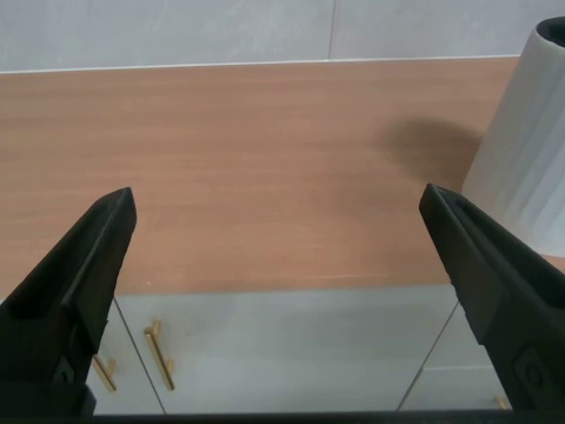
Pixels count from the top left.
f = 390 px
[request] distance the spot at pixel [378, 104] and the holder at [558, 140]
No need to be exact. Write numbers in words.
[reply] Thirty-five centimetres
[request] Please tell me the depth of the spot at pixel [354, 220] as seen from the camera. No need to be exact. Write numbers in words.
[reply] Forty-three centimetres
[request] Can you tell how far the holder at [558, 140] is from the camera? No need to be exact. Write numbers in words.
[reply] Thirty-three centimetres
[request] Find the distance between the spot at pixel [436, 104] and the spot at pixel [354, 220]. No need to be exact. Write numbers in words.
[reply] Thirty-five centimetres
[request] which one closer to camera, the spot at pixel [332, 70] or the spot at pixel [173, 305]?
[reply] The spot at pixel [173, 305]
